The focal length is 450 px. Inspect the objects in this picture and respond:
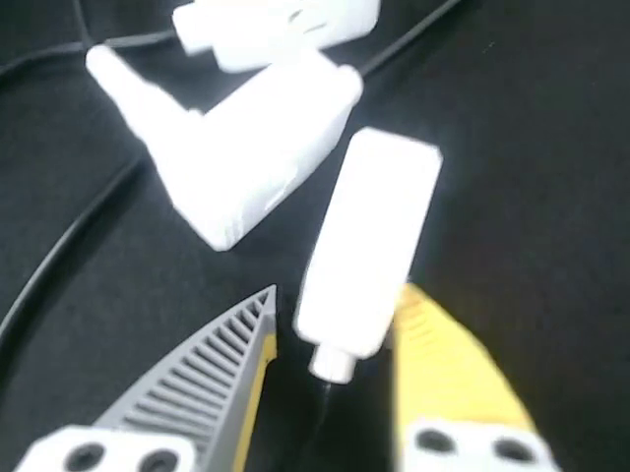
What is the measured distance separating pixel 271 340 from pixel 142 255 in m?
0.050

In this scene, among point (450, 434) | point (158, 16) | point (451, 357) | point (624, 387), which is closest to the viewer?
point (450, 434)

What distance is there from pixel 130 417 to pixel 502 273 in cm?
10.4

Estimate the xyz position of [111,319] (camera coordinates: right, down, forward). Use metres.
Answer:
(-0.056, 0.026, 0.130)

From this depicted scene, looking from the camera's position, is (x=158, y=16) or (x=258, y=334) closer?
(x=258, y=334)

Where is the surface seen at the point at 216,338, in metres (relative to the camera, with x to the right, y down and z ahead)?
(-0.020, 0.025, 0.102)

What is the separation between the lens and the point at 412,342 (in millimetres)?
104

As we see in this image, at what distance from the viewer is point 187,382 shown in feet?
0.300

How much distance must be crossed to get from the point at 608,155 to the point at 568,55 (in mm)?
34

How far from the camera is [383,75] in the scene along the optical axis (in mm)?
141

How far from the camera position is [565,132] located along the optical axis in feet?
0.453

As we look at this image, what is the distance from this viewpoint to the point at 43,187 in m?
0.135

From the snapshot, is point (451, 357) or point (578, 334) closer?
point (451, 357)

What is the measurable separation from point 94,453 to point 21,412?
0.236ft

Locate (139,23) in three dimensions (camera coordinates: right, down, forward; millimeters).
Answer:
(-53, -67, 144)

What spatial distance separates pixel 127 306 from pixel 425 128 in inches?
4.10

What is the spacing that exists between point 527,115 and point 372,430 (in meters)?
0.105

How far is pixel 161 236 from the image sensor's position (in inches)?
5.30

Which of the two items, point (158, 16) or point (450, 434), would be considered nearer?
point (450, 434)

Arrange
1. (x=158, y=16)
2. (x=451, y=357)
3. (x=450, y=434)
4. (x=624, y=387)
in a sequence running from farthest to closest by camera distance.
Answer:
1. (x=158, y=16)
2. (x=624, y=387)
3. (x=451, y=357)
4. (x=450, y=434)

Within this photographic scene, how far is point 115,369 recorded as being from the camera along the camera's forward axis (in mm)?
128

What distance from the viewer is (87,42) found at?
0.141 metres

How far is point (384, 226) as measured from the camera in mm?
111
